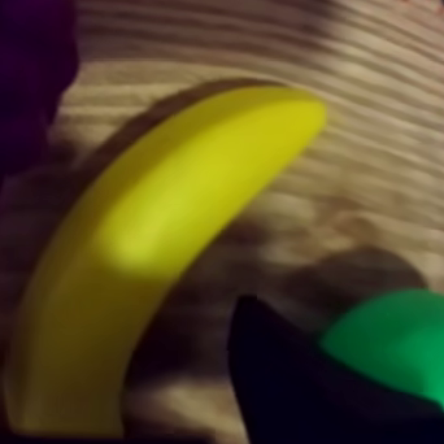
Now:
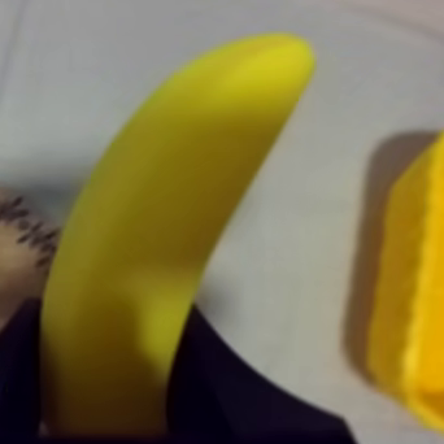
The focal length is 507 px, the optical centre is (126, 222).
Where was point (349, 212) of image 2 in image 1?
out of view
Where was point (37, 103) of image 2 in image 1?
out of view
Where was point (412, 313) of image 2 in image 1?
out of view
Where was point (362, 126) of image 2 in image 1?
out of view
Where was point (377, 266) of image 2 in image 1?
out of view
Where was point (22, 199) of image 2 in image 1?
out of view
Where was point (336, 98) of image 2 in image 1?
out of view
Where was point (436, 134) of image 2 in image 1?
out of view
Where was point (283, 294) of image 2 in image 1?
out of view
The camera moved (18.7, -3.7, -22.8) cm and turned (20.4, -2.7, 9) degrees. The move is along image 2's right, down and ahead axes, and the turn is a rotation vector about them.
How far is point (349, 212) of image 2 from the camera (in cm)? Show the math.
Match in image 1: out of view, so can't triangulate
Estimated depth ≈ 38.1 cm
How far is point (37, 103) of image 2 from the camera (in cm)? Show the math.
Match in image 1: out of view, so can't triangulate
Estimated depth ≈ 39.4 cm
